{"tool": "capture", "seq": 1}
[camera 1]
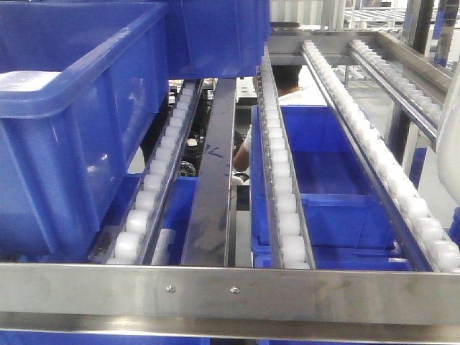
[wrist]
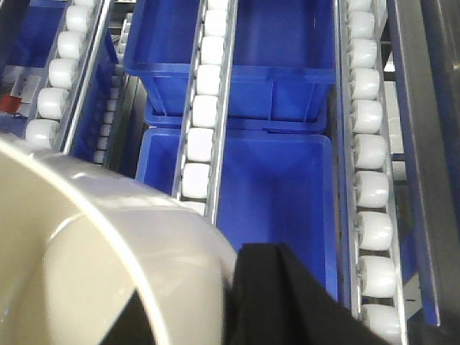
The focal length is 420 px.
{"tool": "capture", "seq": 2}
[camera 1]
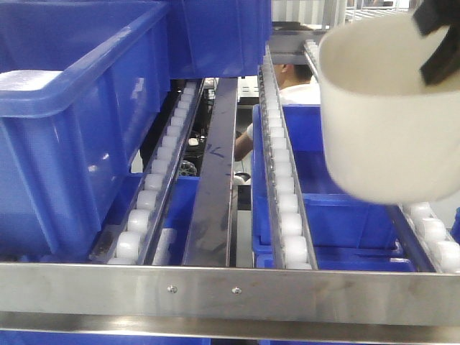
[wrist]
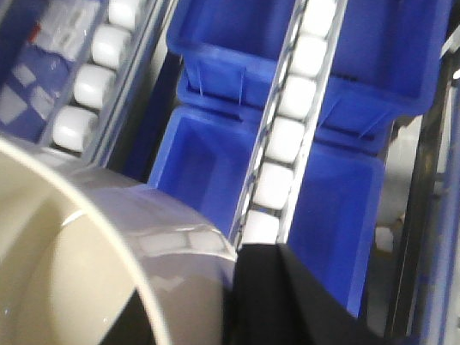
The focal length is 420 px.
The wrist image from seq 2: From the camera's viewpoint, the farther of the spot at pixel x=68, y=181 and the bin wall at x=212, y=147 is the bin wall at x=212, y=147.
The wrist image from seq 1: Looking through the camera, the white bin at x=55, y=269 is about 168 millimetres away.
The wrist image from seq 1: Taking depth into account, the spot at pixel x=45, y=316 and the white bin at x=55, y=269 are 18 millimetres apart.
